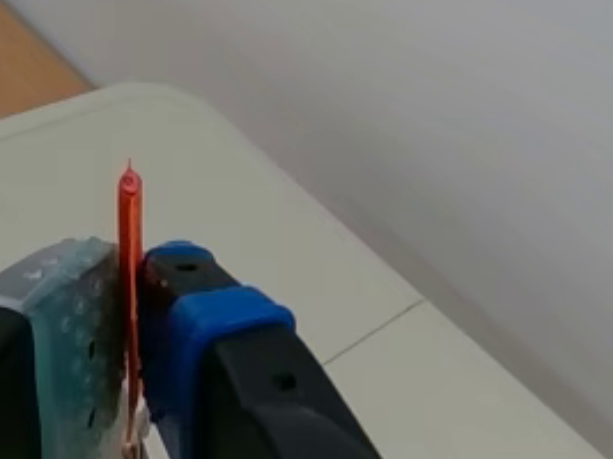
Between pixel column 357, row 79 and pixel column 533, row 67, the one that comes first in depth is pixel column 533, row 67.
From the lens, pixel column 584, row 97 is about 649 millimetres away.
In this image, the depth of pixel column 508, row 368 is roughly 777 millimetres.
